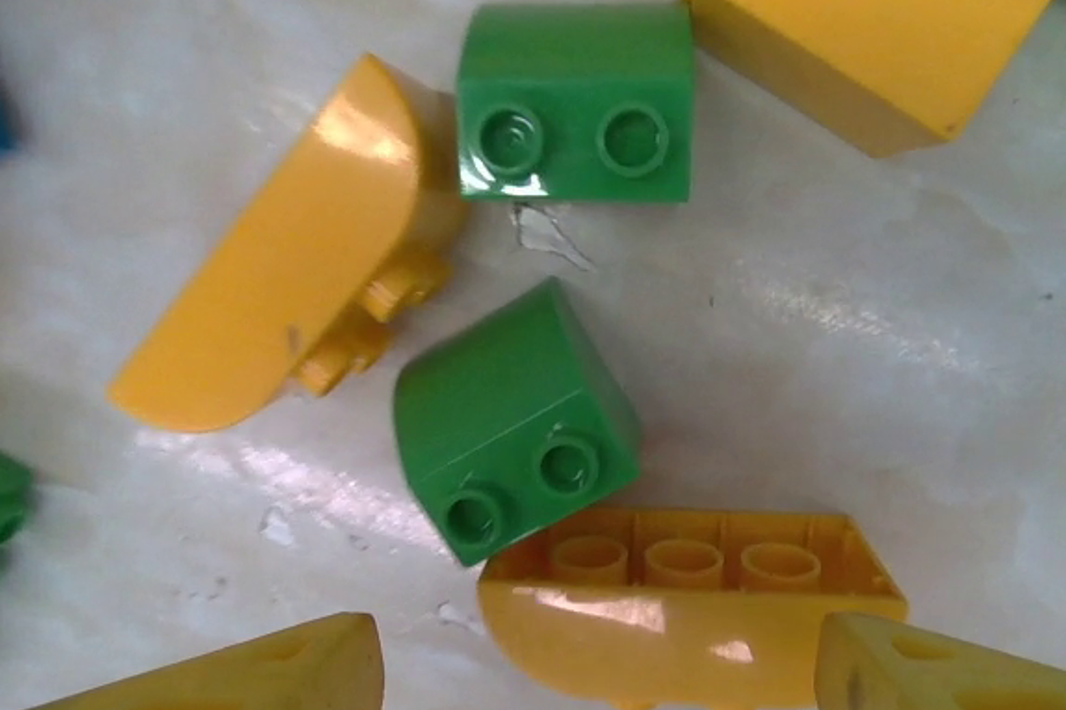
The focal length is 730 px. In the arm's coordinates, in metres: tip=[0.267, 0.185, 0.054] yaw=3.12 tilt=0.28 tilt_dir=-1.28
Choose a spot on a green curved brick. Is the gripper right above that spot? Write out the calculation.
Green curved brick: at (517, 422)
Where the gripper would land: (608, 583)
Gap right in the picture ~ -0.014 m
Gap up in the picture ~ 0.026 m
Picture right, in the arm's axes = (cos(yaw), sin(yaw)) = (cos(3.12), sin(3.12)) = (-1.000, 0.022)
Picture up, in the arm's axes = (-sin(yaw), cos(yaw)) = (-0.022, -1.000)
Move = gap right * picture right + gap up * picture up = -0.014 * (-1.000, 0.022) + 0.026 * (-0.022, -1.000) = (0.013, -0.026) m
Target = tip + move = (0.267, 0.185) + (0.013, -0.026) = (0.280, 0.159) m
Length of the move = sqrt(0.013**2 + (-0.026)**2) = 0.029 m
Lined up (within 0.02 m)? 0.029 >= 0.02, so no
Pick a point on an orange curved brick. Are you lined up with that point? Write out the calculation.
Orange curved brick: at (688, 599)
Where the gripper would land: (608, 583)
Gap right in the picture ~ 0.012 m
Gap up in the picture ~ -0.001 m
Picture right, in the arm's axes = (cos(yaw), sin(yaw)) = (cos(3.12), sin(3.12)) = (-1.000, 0.022)
Picture up, in the arm's axes = (-sin(yaw), cos(yaw)) = (-0.022, -1.000)
Move = gap right * picture right + gap up * picture up = 0.012 * (-1.000, 0.022) + (-0.001) * (-0.022, -1.000) = (-0.012, 0.001) m
Target = tip + move = (0.267, 0.185) + (-0.012, 0.001) = (0.255, 0.186) m
Length of the move = sqrt((-0.012)**2 + 0.001**2) = 0.012 m
Lined up (within 0.02 m)? 0.012 < 0.02, so yes
